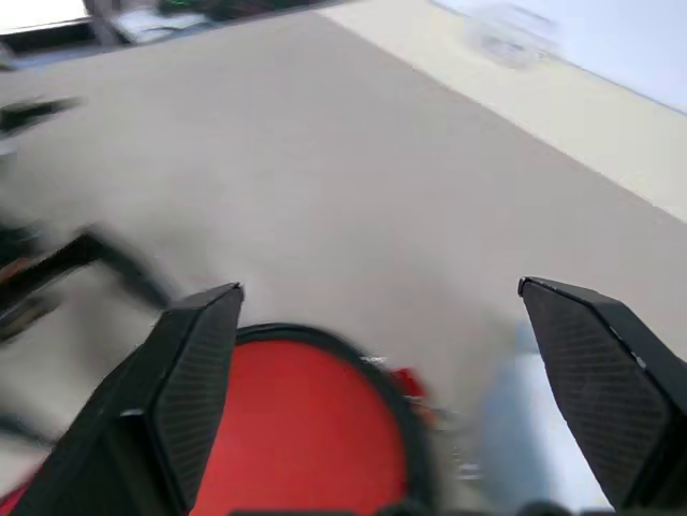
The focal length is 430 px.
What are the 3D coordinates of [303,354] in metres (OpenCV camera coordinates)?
(-0.019, 0.054, 0.239)

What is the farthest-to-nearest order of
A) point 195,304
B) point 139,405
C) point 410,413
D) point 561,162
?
point 561,162, point 410,413, point 195,304, point 139,405

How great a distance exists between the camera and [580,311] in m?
0.079

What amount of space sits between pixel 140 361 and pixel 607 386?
77mm

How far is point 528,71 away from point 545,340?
582 mm

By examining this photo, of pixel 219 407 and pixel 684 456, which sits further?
pixel 219 407

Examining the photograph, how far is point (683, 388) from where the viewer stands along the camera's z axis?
0.060 metres

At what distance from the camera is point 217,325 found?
0.085 meters

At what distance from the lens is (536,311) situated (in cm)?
9.8

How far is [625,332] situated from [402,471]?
155 mm

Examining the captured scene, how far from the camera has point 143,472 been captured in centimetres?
6.2

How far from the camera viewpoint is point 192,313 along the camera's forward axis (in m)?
0.076

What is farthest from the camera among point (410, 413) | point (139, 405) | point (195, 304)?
point (410, 413)

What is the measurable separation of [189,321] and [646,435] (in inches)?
2.94

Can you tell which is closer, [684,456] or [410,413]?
[684,456]

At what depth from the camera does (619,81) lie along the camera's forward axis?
56.2cm

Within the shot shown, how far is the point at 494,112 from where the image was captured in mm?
480

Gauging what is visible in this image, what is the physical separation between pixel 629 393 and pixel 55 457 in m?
0.085

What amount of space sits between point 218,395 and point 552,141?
468 mm

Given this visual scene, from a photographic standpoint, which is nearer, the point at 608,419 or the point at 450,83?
the point at 608,419

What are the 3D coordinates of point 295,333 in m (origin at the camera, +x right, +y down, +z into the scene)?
(-0.024, 0.044, 0.245)

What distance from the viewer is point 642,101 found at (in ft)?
1.719

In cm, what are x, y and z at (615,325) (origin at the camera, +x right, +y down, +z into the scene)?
(4.8, 1.2, 7.2)
